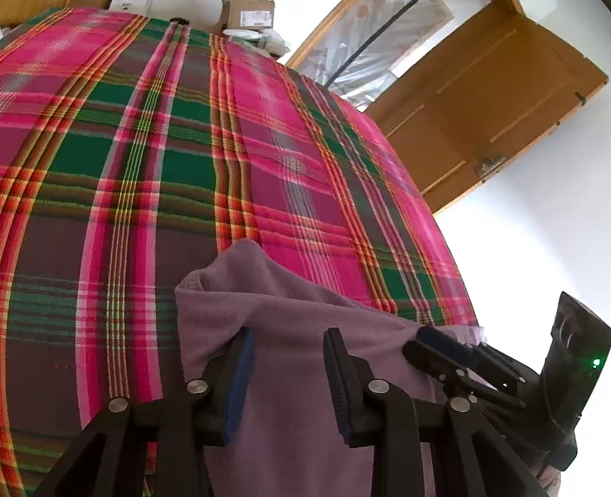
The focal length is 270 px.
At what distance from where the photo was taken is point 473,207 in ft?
4.400

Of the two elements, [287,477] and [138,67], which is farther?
[138,67]

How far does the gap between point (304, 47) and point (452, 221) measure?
1.269 m

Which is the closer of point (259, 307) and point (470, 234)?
point (259, 307)

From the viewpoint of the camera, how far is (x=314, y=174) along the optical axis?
0.886ft

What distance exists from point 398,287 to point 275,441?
200 mm

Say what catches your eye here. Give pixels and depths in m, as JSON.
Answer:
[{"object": "purple garment", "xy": [293, 314], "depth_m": 0.135}, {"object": "wooden door", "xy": [490, 108], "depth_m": 1.075}, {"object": "plaid bedspread", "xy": [117, 181], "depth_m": 0.129}]

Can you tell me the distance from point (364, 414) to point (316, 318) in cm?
7.8

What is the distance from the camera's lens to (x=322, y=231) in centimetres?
22.6

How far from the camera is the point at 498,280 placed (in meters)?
1.218

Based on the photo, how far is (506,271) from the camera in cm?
118.5

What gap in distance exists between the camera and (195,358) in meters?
0.099

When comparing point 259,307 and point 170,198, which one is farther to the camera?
point 170,198

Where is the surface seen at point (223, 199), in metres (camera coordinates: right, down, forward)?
(-0.055, -0.033, 0.174)

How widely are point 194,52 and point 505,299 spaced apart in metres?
1.634

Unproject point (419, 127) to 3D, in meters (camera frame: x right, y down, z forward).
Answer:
(0.710, -0.758, 1.461)

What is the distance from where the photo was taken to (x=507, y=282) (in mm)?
1178

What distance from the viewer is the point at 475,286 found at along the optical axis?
1321mm
